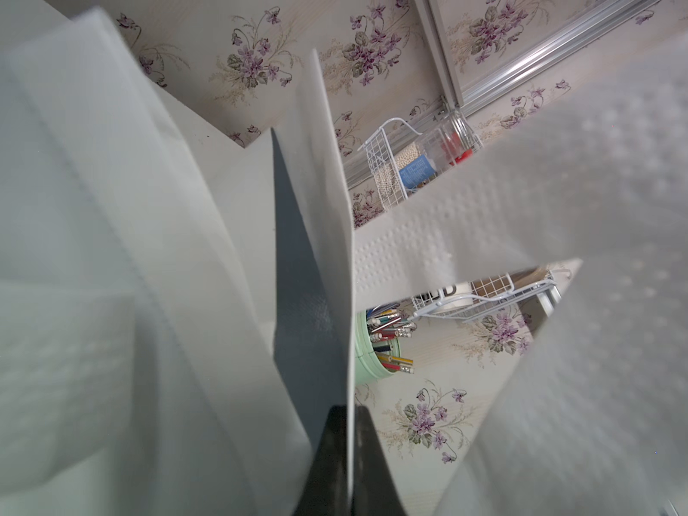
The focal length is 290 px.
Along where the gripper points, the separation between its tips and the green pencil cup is 8.3 in.
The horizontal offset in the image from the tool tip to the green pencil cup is 1.3 in to the right.
